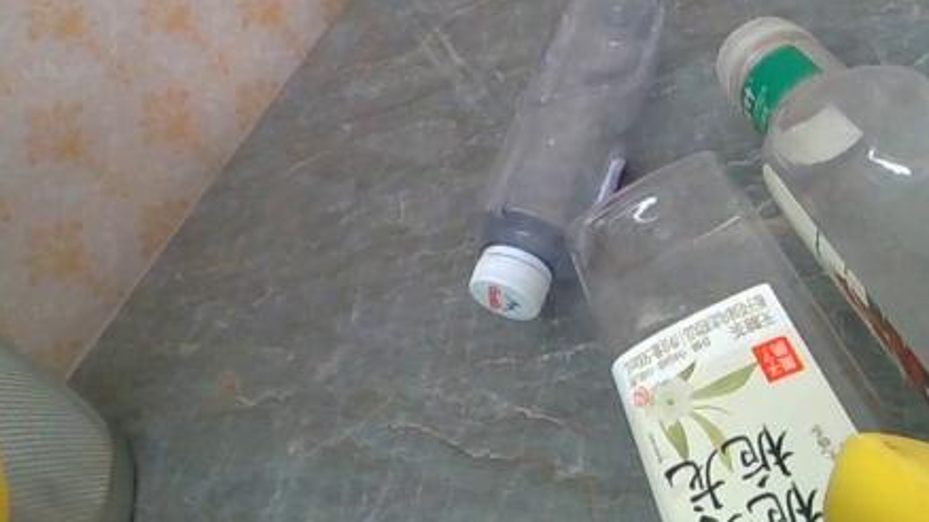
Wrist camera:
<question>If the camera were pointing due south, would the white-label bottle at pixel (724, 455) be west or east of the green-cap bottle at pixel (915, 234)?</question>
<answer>East.</answer>
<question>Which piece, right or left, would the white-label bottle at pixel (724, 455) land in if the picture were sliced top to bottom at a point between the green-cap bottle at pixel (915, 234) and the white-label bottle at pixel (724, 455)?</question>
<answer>Left.</answer>
